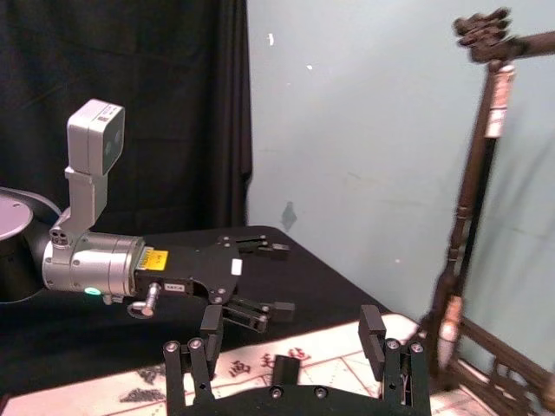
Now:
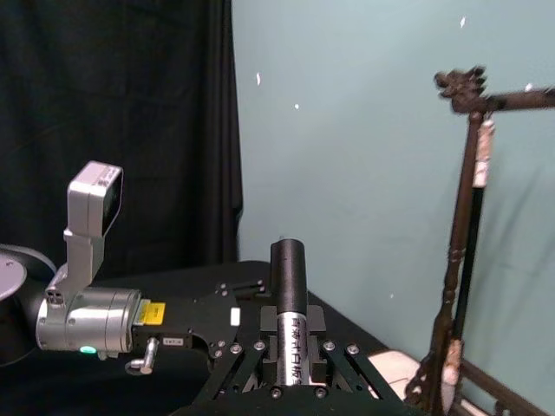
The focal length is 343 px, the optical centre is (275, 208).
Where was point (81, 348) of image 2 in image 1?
[86, 289]
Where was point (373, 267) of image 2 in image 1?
[379, 231]
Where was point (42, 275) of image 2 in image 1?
[48, 219]
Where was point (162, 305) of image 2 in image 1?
[165, 253]
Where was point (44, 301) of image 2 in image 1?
[50, 242]
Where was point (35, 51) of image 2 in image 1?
[43, 3]
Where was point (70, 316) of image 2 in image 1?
[75, 258]
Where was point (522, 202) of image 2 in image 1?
[539, 162]
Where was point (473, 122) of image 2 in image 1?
[492, 70]
